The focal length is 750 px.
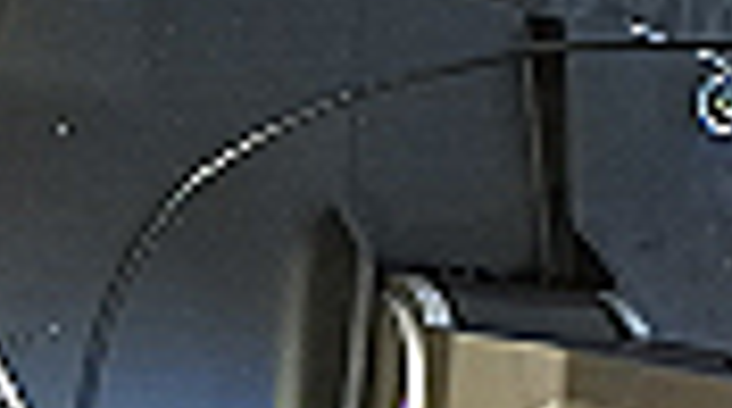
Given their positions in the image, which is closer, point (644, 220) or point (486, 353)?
point (486, 353)

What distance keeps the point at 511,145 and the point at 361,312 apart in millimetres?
234

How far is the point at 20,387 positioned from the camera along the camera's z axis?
0.400 m

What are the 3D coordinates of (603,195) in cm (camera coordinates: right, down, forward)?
(19.4, -0.7, 59.3)

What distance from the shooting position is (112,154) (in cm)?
43.8

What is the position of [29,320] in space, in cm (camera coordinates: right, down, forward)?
(-17.5, 6.1, 40.6)

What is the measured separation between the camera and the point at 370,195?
53.3cm

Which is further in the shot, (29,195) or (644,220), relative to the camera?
(644,220)

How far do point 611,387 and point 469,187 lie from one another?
0.296m

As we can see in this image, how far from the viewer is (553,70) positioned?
2.008ft

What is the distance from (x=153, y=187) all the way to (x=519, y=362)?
9.24 inches

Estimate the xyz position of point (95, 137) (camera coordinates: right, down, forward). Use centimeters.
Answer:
(-15.1, -3.7, 43.5)

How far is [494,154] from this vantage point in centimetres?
59.4

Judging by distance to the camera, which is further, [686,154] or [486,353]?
[686,154]

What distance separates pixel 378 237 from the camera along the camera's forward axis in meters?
0.526

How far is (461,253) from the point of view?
55.6 centimetres

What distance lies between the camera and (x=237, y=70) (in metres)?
0.480

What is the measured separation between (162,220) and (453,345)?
0.183 meters

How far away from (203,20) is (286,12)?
0.187 ft

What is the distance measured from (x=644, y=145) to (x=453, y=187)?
0.188 metres

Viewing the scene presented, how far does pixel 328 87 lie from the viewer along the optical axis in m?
0.507
